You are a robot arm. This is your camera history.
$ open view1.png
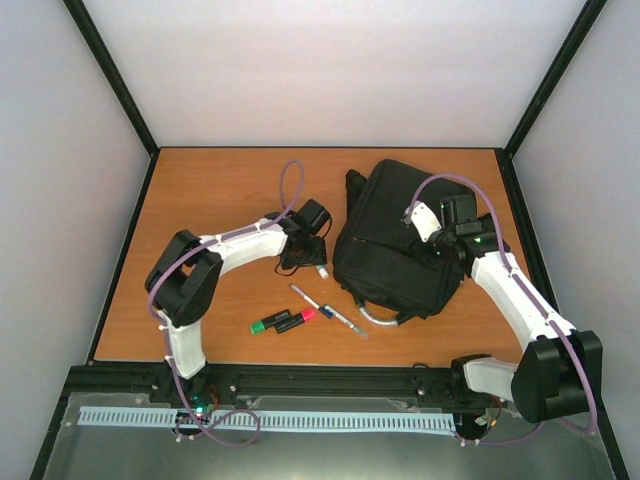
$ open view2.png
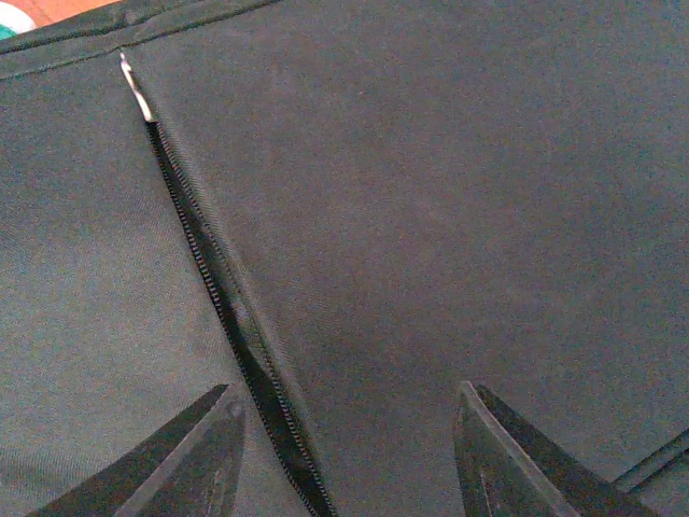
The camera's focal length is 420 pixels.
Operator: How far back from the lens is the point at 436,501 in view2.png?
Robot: The scene depth at the point at 436,501 in view2.png is 17.0 centimeters.
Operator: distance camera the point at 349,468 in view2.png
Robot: From the look of it, the point at 349,468 in view2.png is 16.7 centimeters from the camera.
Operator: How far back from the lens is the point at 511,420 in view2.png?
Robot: The depth of the point at 511,420 in view2.png is 7.2 centimeters.
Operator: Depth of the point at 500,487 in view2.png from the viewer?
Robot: From where the picture was taken, the point at 500,487 in view2.png is about 7.0 centimeters away.
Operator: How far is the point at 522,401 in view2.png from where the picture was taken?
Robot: The point at 522,401 in view2.png sits 18.8 centimeters from the camera.
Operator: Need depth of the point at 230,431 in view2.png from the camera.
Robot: Relative to the camera, the point at 230,431 in view2.png sits at a depth of 8.4 centimeters.
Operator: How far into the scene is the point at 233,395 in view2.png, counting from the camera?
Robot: The distance from the camera to the point at 233,395 in view2.png is 8.7 centimeters.
